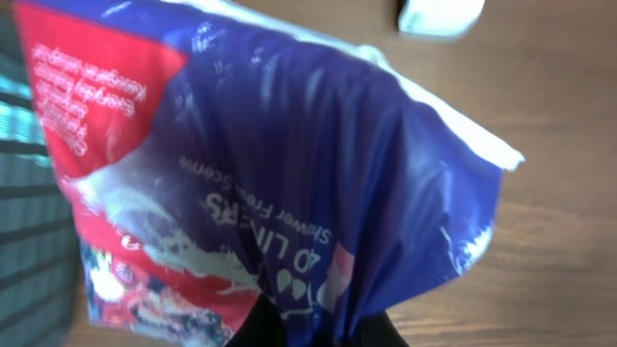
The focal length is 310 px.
1. Check whether the distance from the camera to point (451, 33) is below 12 inches. Return JSON.
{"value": false}
2. Check whether the distance from the camera to point (577, 38) is below 30 inches. Return JSON.
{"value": true}
3. Check whether the distance from the camera to point (547, 81) is below 33 inches. Return JSON.
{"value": true}
4. Check whether the distance from the camera to point (467, 277) is below 20 inches. Return JSON.
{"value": true}
5. Check whether the distance from the camera to point (451, 307) is below 7 inches. Return JSON.
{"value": false}
6. Check whether the distance from the camera to point (582, 39) is below 33 inches. Return JSON.
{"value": true}
7. the depth at point (587, 195)? Measure in inches. Return JSON.
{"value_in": 17.3}
